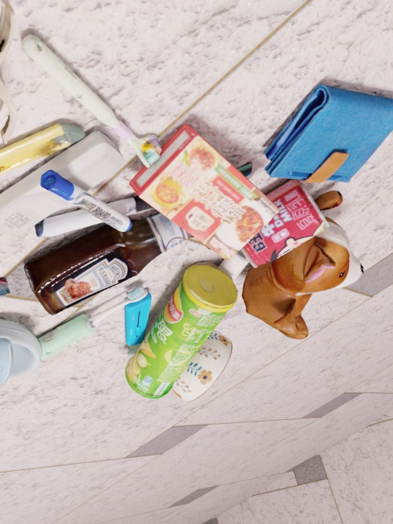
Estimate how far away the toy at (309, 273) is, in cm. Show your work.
Edges: (341, 201), (245, 310)
Physical size across the view ~ 17.9 cm
Size in the image = sqrt((341 - 245)**2 + (310 - 201)**2) = 145 px
Focal length ~ 710 px
Distance from the camera = focal length * physical size / size in the image = 710 * 17.9 / 145 = 87.6 cm
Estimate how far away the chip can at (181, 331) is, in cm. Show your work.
Edges: (221, 271), (133, 390)
Physical size across the view ~ 19.3 cm
Size in the image = sqrt((221 - 133)**2 + (390 - 271)**2) = 148 px
Distance from the camera = focal length * physical size / size in the image = 710 * 19.3 / 148 = 92.6 cm
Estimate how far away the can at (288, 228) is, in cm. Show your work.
Edges: (242, 251), (317, 205)
Physical size across the view ~ 9.7 cm
Size in the image = sqrt((317 - 242)**2 + (251 - 205)**2) = 88 px
Distance from the camera = focal length * physical size / size in the image = 710 * 9.7 / 88 = 78.3 cm
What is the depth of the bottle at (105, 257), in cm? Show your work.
Edges: (32, 291), (174, 223)
Physical size across the view ~ 16.1 cm
Size in the image = sqrt((174 - 32)**2 + (291 - 223)**2) = 157 px
Distance from the camera = focal length * physical size / size in the image = 710 * 16.1 / 157 = 72.8 cm
